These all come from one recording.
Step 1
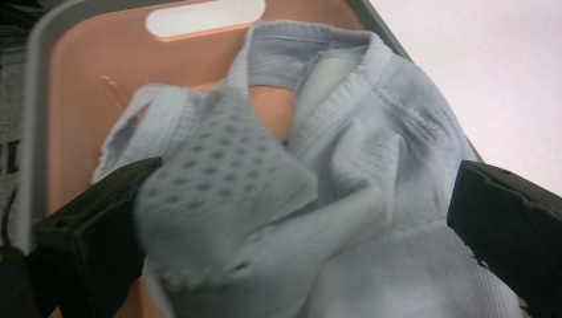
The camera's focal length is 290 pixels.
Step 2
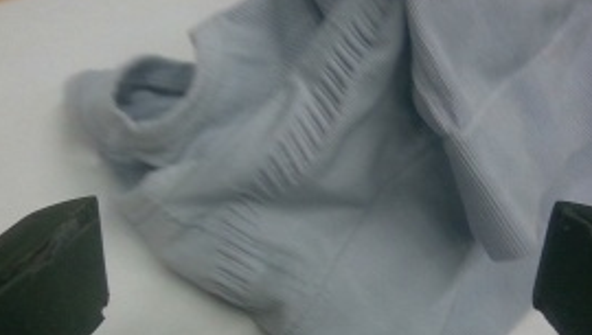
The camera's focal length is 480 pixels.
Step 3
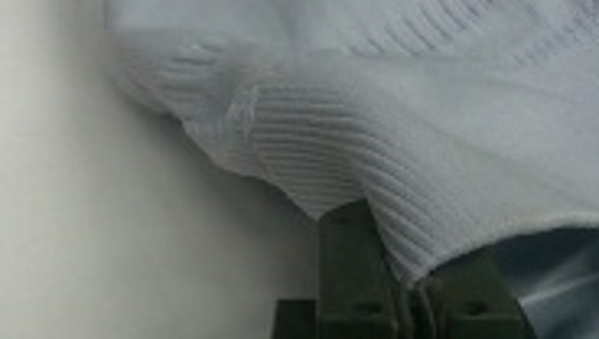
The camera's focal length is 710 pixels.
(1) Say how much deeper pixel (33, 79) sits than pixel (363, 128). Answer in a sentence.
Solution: The distance from the camera to pixel (33, 79) minus the distance to pixel (363, 128) comes out to 107 mm.
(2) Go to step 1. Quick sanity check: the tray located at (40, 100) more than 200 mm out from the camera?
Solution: No.
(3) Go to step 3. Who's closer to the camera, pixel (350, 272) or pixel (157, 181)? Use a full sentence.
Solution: Measured from the camera, the closer of pixel (350, 272) and pixel (157, 181) is pixel (350, 272).
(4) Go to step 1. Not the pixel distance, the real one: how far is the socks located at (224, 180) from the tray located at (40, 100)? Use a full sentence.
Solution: A string stretched from the socks located at (224, 180) to the tray located at (40, 100) would measure 140 mm.
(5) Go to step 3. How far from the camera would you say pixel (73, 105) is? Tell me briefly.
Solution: The camera's distance to pixel (73, 105) comes out to 220 mm.
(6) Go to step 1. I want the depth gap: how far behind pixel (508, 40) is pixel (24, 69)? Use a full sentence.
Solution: Taking pixel (508, 40) as the reference, pixel (24, 69) is farther away by 690 mm.
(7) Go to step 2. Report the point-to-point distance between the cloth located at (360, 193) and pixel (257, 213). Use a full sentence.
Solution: The distance from the cloth located at (360, 193) to pixel (257, 213) is 47 mm.
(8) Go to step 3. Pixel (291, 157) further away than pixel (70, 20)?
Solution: No.
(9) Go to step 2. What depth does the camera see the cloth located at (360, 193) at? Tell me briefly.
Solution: The cloth located at (360, 193) sits 213 mm from the camera.
